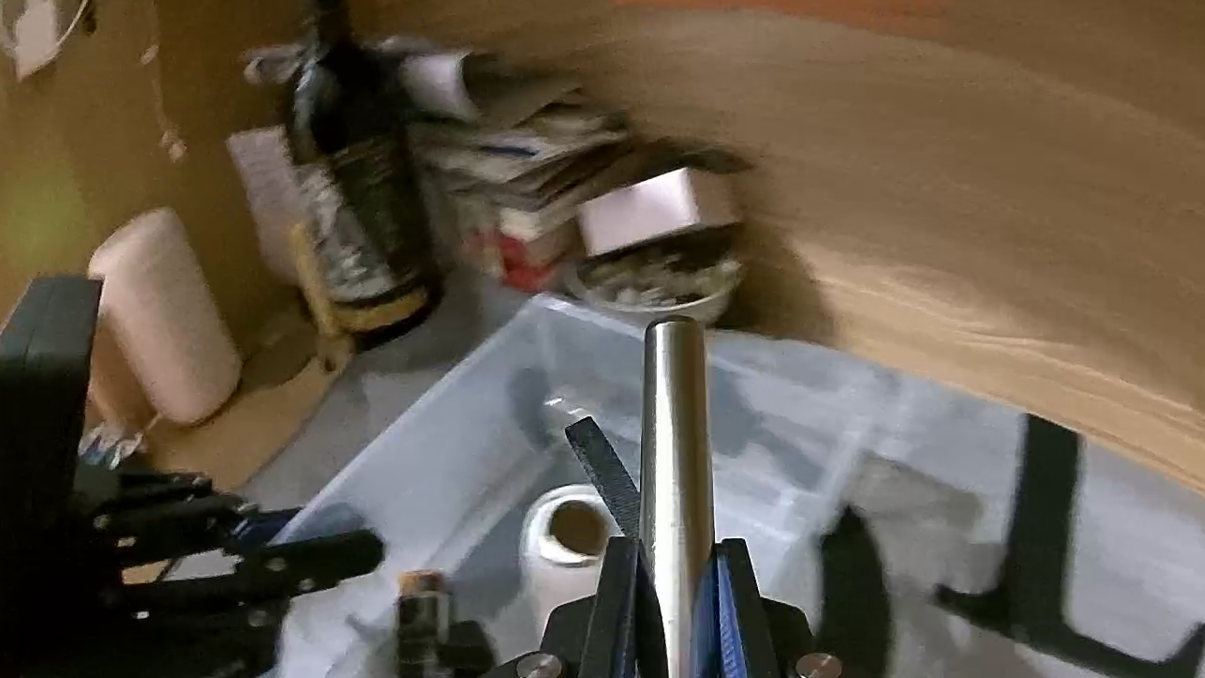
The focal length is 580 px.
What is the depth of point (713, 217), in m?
0.333
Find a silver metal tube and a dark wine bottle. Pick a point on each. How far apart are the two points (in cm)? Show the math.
Silver metal tube: at (676, 521), depth ≈ 11.4 cm
Dark wine bottle: at (369, 225), depth ≈ 27.5 cm
Difference in the image plane ≈ 20.9 cm
Depth difference = 27.5 - 11.4 = 16.1 cm
Total distance = sqrt(difference in the image plane^2 + depth difference^2) = sqrt(20.9^2 + 16.1^2) = 26.4 cm
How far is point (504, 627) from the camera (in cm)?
22.8
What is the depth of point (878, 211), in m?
0.320
